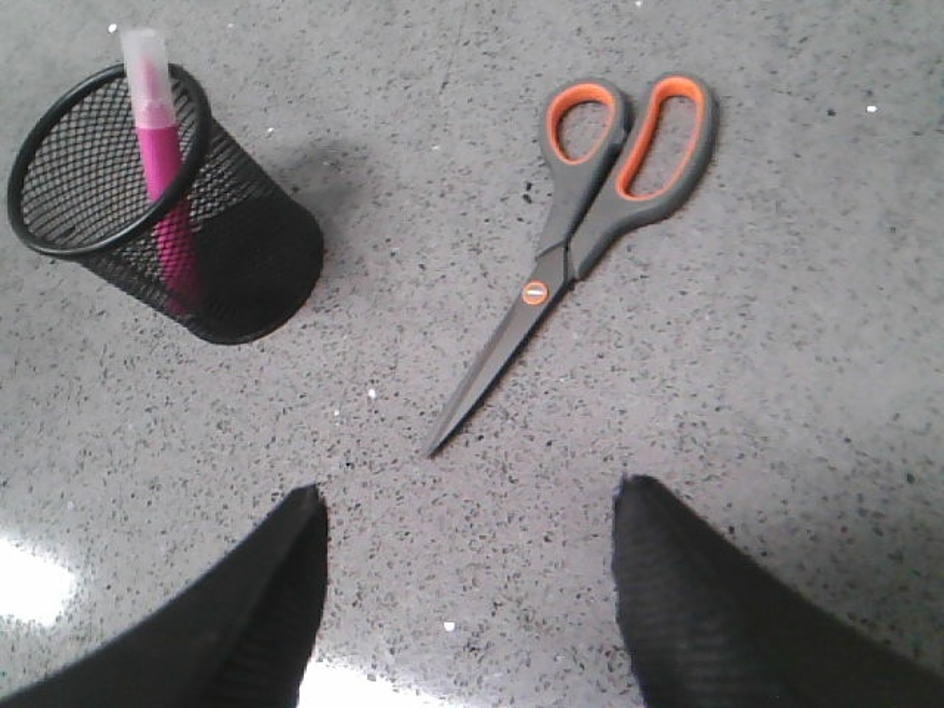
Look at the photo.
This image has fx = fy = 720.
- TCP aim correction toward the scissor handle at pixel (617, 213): 60 mm to the right / 15 mm up.
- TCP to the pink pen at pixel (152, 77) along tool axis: 200 mm.
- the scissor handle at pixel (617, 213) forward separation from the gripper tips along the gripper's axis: 197 mm.
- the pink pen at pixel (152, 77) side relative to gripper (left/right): Left.
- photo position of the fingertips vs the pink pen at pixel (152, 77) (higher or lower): Lower.
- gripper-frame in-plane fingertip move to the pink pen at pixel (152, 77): 122 mm to the left / 67 mm up.
